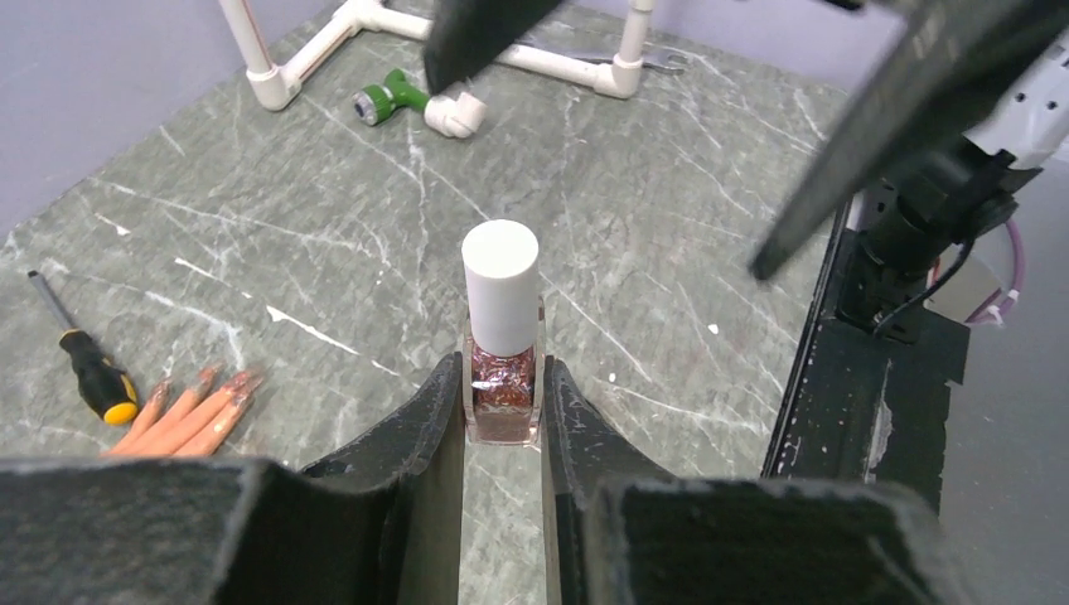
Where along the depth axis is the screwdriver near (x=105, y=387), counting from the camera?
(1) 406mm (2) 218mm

(1)

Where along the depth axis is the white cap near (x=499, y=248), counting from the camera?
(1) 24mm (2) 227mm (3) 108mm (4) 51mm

(3)

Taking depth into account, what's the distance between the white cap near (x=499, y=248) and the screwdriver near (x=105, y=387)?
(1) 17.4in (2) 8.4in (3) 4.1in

(1)

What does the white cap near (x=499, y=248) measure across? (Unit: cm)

1.4cm

